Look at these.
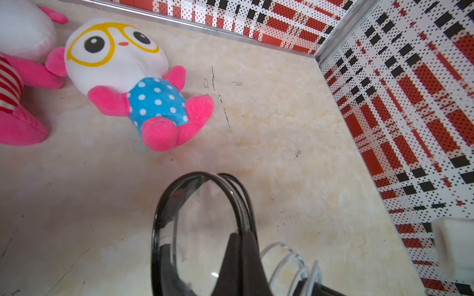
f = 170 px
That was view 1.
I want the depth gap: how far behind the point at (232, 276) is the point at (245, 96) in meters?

0.309

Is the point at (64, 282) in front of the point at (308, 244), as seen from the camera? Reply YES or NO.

YES

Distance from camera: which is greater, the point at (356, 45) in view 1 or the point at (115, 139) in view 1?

point at (356, 45) in view 1

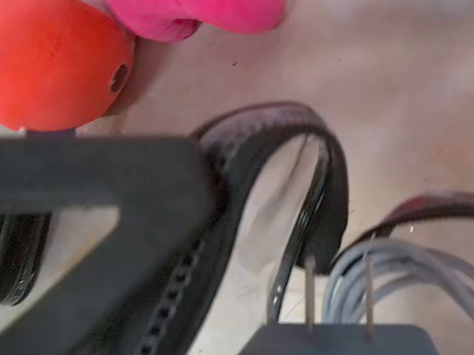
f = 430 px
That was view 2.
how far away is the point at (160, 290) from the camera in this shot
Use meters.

0.081

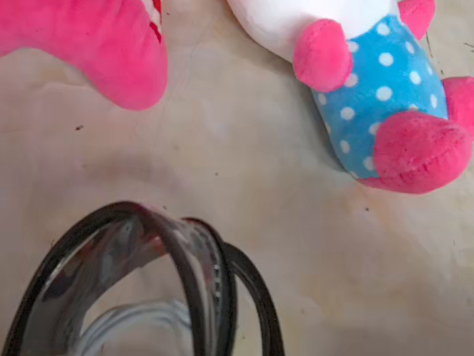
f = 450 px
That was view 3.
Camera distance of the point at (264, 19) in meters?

0.247

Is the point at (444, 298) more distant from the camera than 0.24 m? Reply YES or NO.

YES

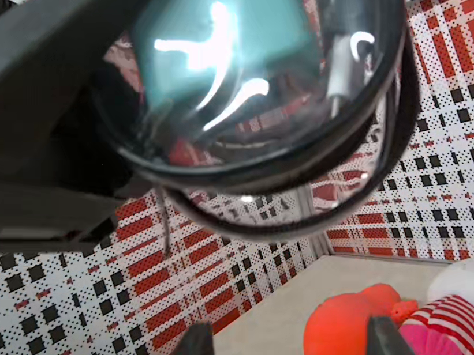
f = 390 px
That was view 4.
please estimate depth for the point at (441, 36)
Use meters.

0.589

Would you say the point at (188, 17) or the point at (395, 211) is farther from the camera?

point at (395, 211)

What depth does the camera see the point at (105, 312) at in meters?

0.770

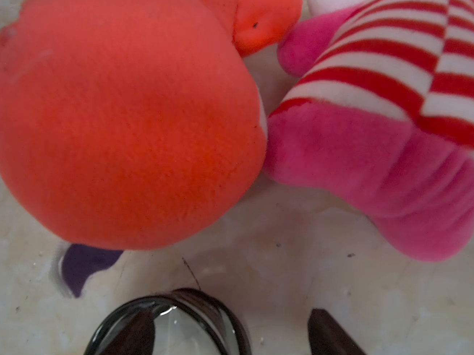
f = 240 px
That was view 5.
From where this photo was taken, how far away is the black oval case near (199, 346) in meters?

0.132

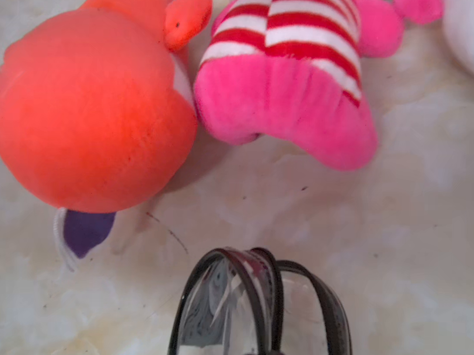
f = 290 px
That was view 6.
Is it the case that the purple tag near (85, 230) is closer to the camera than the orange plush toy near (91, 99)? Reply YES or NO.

NO

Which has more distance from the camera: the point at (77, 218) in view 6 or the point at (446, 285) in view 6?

point at (77, 218) in view 6

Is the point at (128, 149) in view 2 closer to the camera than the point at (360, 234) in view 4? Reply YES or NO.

YES

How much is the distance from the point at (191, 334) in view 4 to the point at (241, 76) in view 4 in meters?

0.055

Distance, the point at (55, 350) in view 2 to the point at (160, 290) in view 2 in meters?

0.017

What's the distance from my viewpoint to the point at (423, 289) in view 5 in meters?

0.135

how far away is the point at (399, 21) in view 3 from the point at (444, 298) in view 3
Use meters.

0.165

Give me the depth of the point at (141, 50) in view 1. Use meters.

0.233

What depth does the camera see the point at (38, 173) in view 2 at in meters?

0.080

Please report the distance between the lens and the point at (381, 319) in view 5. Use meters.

0.132

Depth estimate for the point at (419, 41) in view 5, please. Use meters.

0.086

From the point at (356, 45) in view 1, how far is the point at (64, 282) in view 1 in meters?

0.758

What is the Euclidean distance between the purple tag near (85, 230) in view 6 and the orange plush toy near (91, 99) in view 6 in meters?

0.076

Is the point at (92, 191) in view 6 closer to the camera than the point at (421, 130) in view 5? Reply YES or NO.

NO

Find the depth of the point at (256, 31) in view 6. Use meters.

0.144

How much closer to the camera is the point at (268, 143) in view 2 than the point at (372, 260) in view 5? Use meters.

0.058

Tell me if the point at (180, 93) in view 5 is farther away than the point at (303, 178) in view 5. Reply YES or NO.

NO

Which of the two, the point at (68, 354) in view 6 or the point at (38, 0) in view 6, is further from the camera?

point at (38, 0) in view 6

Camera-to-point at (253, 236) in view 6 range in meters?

0.190

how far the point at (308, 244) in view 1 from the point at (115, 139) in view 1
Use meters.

0.341

